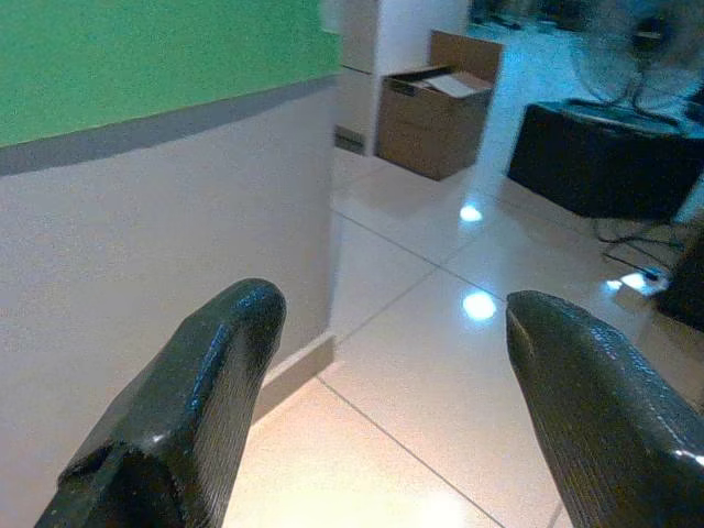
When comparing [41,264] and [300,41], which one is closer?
[41,264]

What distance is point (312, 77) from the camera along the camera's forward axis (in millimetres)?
626

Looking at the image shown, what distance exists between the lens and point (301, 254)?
31.24 inches

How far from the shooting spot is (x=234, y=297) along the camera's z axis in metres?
0.09

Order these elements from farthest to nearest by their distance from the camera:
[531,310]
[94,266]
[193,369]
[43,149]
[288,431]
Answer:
[288,431] > [94,266] > [43,149] > [531,310] > [193,369]

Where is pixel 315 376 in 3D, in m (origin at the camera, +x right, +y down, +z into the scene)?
(-0.087, 0.242, 0.958)

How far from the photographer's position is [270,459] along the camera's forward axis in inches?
32.28

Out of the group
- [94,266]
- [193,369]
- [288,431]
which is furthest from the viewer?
[288,431]

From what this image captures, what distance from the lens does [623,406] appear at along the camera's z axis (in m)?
0.06

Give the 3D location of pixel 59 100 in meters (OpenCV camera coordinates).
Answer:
(-0.264, -0.146, 0.395)

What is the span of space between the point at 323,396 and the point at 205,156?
1.858 ft

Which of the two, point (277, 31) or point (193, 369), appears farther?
point (277, 31)

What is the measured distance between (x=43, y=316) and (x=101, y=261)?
0.08 meters

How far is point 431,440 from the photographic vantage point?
2.837 ft

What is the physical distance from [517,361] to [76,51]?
1.487ft

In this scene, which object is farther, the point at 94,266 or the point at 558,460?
the point at 94,266

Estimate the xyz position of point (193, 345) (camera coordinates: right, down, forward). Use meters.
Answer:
(-0.026, 0.013, 0.071)

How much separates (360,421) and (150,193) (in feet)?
1.96

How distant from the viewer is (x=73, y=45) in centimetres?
38.4

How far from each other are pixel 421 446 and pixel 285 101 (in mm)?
662

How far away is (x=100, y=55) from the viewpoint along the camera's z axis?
0.40 meters

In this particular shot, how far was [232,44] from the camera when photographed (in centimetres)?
50.3

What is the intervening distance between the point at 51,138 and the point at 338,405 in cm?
69.0
